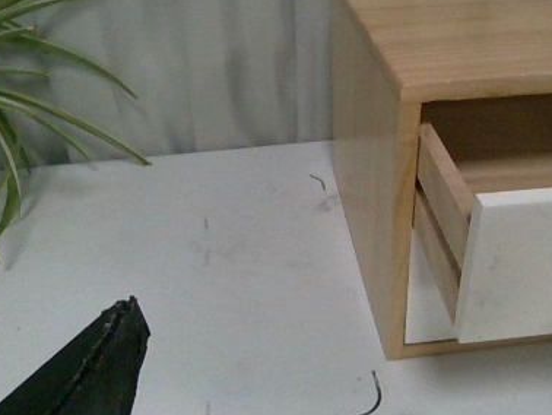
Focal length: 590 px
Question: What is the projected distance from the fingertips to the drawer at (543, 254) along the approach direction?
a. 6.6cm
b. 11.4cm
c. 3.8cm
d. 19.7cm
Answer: b

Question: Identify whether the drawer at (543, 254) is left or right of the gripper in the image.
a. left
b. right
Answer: b

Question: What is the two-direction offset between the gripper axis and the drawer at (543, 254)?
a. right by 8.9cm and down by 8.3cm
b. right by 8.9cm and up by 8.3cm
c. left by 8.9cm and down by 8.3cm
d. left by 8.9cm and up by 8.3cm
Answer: a

